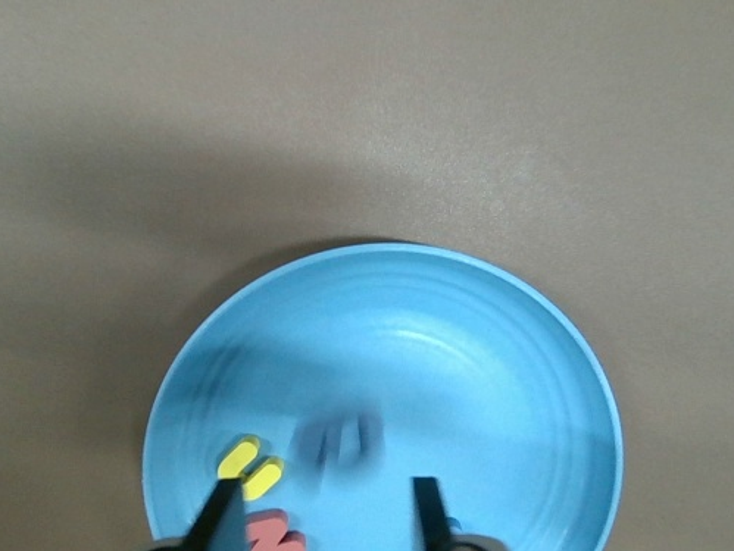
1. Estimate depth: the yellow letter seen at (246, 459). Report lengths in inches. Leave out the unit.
9
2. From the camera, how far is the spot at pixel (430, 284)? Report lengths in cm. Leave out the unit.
23
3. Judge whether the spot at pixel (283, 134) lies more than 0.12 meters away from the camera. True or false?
True.
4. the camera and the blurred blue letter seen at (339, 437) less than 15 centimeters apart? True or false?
False.
